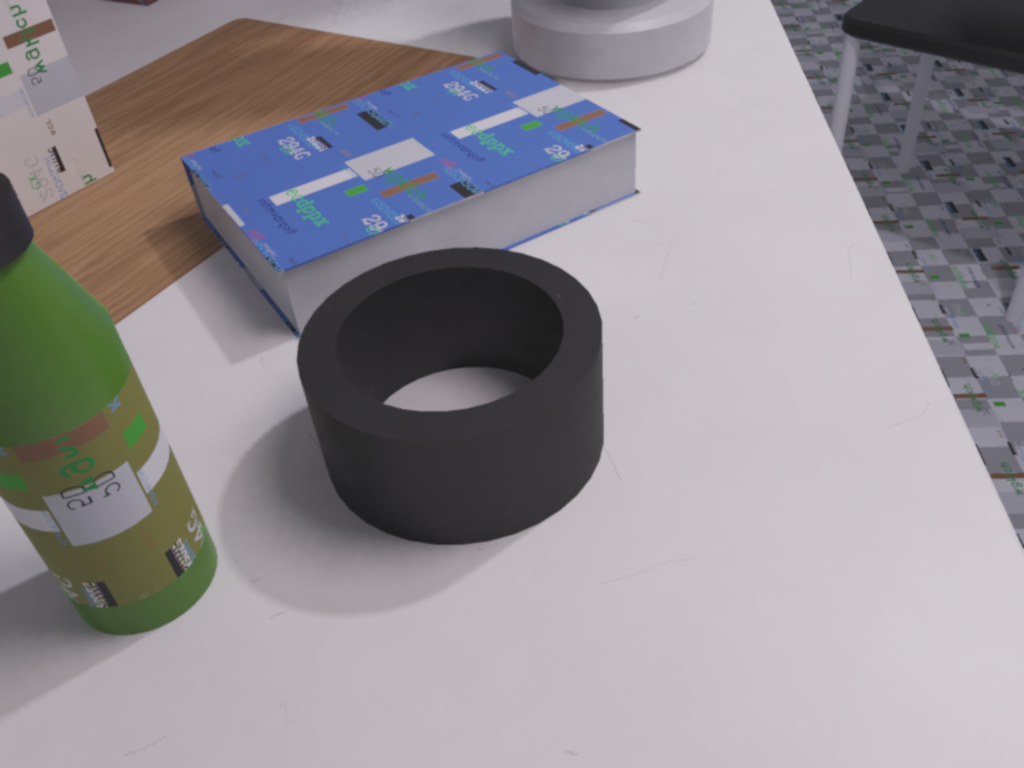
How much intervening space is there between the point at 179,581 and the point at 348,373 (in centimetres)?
8.8

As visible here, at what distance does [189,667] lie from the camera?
0.904 feet

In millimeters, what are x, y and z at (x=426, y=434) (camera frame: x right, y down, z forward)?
(-25, 15, 273)

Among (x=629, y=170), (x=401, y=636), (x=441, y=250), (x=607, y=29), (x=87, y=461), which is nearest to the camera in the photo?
(x=87, y=461)

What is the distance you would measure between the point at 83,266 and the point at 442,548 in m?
0.26

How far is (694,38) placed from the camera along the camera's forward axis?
0.55m

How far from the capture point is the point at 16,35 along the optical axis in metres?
0.45

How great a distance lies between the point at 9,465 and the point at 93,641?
0.08 m

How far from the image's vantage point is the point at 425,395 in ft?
1.17

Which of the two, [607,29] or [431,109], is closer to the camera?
[431,109]

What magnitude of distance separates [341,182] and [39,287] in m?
0.21

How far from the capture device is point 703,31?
0.56m

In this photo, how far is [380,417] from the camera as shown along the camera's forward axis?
0.28m

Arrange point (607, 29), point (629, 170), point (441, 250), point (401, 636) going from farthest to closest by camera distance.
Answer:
point (607, 29)
point (629, 170)
point (441, 250)
point (401, 636)

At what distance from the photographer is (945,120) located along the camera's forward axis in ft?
7.23

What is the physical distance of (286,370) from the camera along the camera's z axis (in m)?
0.38

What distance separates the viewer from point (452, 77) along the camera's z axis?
0.49m

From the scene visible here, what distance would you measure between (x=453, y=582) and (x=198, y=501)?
0.10 metres

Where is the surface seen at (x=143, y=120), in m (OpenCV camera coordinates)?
(-0.224, -0.160, 0.564)

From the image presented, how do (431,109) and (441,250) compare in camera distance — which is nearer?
(441,250)

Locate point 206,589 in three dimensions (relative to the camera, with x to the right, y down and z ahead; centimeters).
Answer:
(-9.7, 6.5, 29.6)

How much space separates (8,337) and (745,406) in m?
0.24
